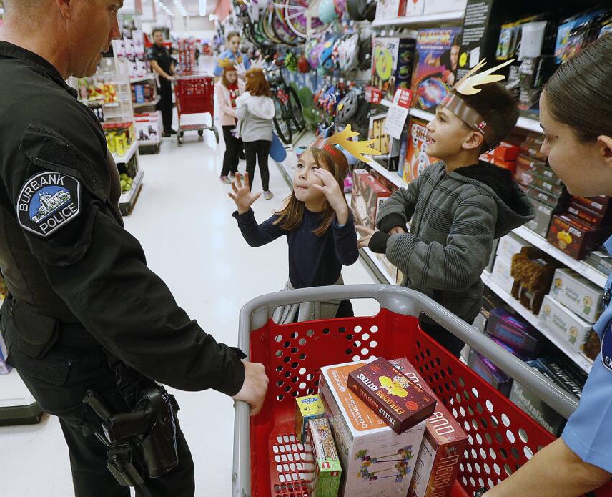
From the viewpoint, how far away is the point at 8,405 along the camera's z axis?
2.41 m

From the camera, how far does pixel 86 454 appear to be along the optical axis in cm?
149

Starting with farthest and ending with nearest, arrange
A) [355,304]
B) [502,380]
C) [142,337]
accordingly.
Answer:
1. [355,304]
2. [502,380]
3. [142,337]

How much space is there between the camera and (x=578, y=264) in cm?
168

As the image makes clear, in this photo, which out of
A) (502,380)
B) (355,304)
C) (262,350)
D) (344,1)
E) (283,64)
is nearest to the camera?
(262,350)

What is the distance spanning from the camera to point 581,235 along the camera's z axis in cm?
167

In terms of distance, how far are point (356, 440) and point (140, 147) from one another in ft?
29.1

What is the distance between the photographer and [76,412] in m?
1.29

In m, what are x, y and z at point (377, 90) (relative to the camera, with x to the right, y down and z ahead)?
(0.53, -1.15, 3.44)

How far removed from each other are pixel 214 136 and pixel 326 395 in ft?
32.6

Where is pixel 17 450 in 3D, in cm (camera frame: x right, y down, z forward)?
(-134, 95, 227)

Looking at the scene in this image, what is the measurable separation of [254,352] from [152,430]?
13.0 inches

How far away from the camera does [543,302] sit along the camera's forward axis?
6.32ft

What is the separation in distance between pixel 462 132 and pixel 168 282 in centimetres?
295

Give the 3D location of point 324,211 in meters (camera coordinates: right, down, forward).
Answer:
(0.09, -0.16, 2.03)

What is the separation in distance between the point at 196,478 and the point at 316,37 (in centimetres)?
492

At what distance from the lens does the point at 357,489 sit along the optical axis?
98cm

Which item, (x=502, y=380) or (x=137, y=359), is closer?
(x=137, y=359)

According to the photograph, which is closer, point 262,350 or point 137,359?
point 137,359

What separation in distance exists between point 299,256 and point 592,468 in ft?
4.83

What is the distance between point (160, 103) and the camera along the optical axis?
10346 millimetres

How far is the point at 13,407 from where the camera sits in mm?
2398

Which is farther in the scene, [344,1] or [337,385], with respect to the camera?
[344,1]
